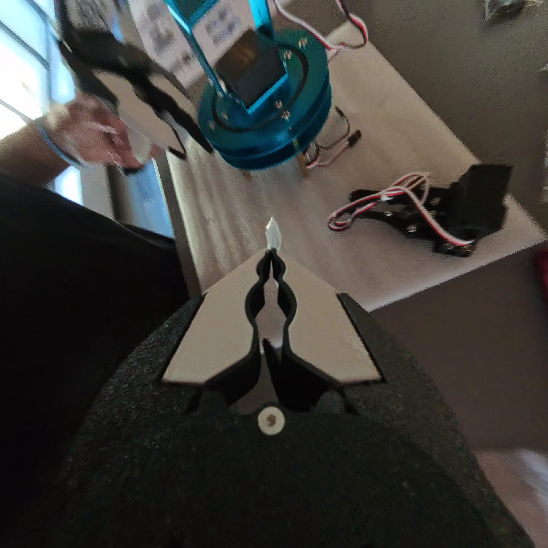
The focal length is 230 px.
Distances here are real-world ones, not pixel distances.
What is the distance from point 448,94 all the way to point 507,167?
132 mm

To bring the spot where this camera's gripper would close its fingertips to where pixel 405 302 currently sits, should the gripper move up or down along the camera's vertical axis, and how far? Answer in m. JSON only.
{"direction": "down", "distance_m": 0.038}

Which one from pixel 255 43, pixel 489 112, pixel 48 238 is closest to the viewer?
pixel 255 43

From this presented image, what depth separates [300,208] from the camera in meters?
0.24

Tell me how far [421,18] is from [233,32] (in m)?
0.27

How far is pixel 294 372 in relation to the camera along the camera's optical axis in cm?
7.1

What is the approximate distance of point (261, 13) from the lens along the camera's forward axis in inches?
6.49

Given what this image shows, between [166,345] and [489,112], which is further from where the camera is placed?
[489,112]

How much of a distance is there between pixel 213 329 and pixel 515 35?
1.159 ft

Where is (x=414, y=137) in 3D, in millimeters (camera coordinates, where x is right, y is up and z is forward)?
(130, 126, 213)

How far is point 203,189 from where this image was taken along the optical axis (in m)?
0.29

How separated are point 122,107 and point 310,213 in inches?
7.38

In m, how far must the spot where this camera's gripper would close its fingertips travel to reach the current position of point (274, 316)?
0.09

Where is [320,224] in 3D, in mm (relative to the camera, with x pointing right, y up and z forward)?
(45, 48, 226)

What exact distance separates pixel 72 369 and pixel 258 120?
0.855 feet

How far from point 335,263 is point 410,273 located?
0.199 ft

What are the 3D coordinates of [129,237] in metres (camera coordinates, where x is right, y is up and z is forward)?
(-0.178, 0.046, 0.283)

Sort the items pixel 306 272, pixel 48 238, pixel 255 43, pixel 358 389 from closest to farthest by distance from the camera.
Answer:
1. pixel 358 389
2. pixel 306 272
3. pixel 255 43
4. pixel 48 238

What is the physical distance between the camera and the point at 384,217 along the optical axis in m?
0.20

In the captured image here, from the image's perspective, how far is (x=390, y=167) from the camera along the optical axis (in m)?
0.21

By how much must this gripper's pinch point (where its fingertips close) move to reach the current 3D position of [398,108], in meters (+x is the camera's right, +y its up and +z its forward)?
(0.123, 0.147, 0.073)

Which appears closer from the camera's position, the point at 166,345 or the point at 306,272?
the point at 166,345

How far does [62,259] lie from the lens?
22.3 centimetres

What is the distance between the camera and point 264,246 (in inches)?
9.57

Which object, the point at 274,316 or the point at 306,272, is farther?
the point at 274,316

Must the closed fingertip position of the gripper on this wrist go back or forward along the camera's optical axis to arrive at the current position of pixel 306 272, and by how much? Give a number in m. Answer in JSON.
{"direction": "back", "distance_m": 0.043}

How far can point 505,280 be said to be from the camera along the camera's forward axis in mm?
168
